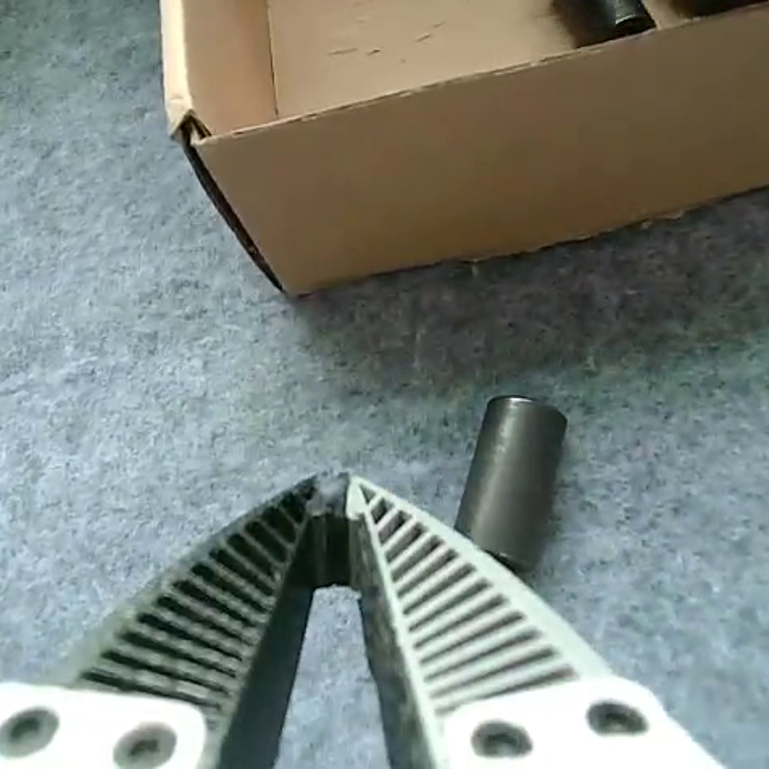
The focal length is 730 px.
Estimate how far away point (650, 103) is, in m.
0.140
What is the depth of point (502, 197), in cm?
15.9
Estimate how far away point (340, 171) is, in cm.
14.2
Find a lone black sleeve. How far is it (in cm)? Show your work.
Pixel: (515, 476)
Edge pixels: (470, 471), (553, 494)
Span in pixels = √((553 − 470)² + (494 − 471)²) = 86 px
True span ≈ 1.7 cm
Depth = focal length × true span ÷ span in pixels = 730 × 1.7 ÷ 86 = 14.4 cm
